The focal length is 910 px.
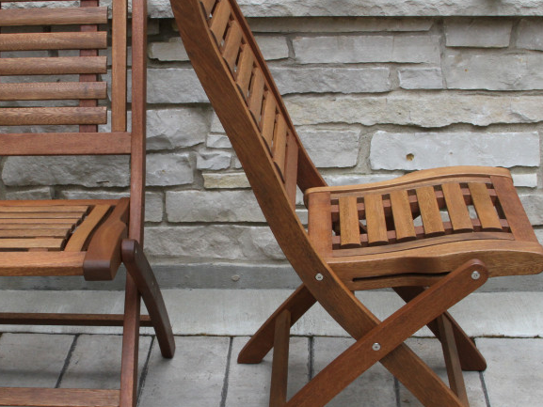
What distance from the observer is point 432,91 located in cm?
277

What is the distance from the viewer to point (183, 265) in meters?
3.01

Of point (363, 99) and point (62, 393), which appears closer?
point (62, 393)

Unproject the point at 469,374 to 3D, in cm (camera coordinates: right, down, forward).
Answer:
(56, 49, 262)

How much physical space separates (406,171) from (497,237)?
2.76ft

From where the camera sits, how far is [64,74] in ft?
8.22

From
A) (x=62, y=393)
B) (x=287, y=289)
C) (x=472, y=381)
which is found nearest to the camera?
(x=62, y=393)

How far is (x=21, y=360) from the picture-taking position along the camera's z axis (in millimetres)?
2694

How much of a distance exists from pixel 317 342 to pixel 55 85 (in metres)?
1.10

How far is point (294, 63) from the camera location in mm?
2730

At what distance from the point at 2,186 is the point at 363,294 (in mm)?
1240

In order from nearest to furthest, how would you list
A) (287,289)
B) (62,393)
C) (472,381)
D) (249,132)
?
(249,132) < (62,393) < (472,381) < (287,289)

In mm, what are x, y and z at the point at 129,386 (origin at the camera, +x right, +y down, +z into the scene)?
(-349, 451, 2200)

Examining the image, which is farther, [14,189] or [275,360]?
[14,189]

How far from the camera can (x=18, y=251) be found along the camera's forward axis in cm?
205

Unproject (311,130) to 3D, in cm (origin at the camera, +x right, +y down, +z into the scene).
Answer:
(12, -23, 281)

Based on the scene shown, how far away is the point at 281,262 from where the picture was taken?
3014mm

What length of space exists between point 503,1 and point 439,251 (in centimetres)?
95

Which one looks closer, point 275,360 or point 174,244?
point 275,360

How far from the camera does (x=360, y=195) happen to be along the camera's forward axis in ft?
7.86

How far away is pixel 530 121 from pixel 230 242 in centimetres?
101

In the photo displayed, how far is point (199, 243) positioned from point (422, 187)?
894 mm

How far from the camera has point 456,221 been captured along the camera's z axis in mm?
2136
